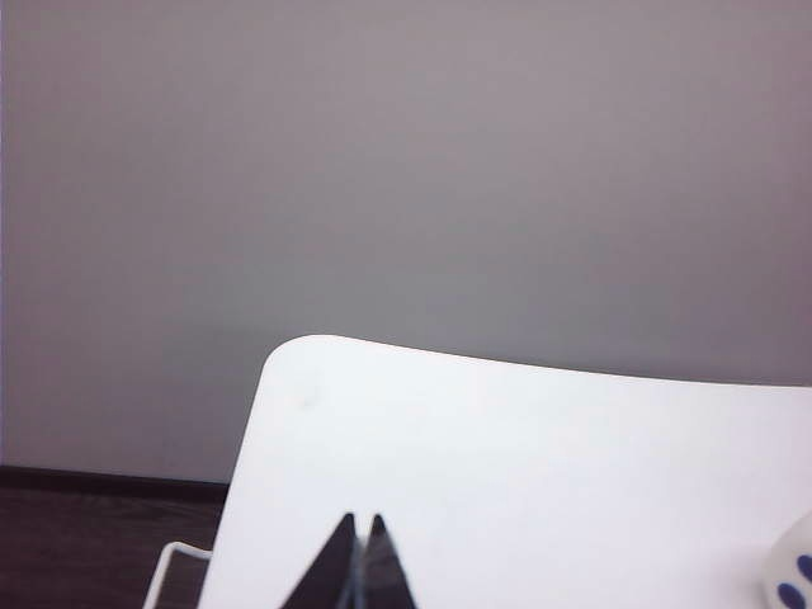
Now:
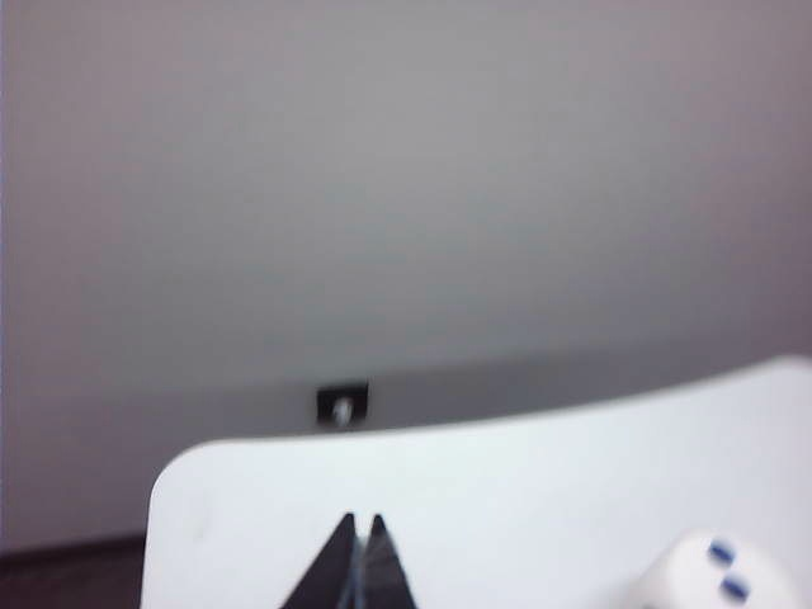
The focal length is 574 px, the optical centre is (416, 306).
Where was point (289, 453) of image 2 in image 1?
[403, 354]
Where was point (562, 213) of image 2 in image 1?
[708, 200]
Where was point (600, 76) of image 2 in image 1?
[773, 50]
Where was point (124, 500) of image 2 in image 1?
[214, 438]
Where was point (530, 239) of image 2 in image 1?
[668, 225]
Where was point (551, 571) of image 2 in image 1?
[682, 513]
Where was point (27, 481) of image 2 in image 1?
[132, 398]
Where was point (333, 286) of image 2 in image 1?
[452, 244]
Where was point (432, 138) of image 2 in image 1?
[581, 96]
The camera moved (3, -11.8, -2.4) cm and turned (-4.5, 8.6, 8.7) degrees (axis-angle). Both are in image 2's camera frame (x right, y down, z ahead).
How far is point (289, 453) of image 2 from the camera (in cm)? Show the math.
Same point in image 1: (403, 354)
Lens distortion: small
Corrected for the turn = (403, 354) rotated by (4.5, -8.6, -8.7) degrees = (320, 317)
Parallax in y = 317 − 453 = -136 px
Pixels from centre = 317 − 306 = 11 px
Depth = (focal length × move down − pixels from centre × move ahead) / parallax = (574 × (-11.8) − 11 × (-2.4)) / (-136) = (-6773.2 − (-26.4)) / (-136) = -6746.8 / (-136) = 49.6 cm
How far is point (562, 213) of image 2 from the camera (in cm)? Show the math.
Same point in image 1: (708, 200)
Lens distortion: small
Corrected for the turn = (708, 200) rotated by (4.5, -8.6, -8.7) degrees = (590, 125)
Parallax in y = 125 − 213 = -88 px
Pixels from centre = 125 − 306 = -181 px
Depth = (focal length × move down − pixels from centre × move ahead) / parallax = (574 × (-11.8) − (-181) × (-2.4)) / (-88) = (-6773.2 − 434.4) / (-88) = -7207.6 / (-88) = 81.9 cm
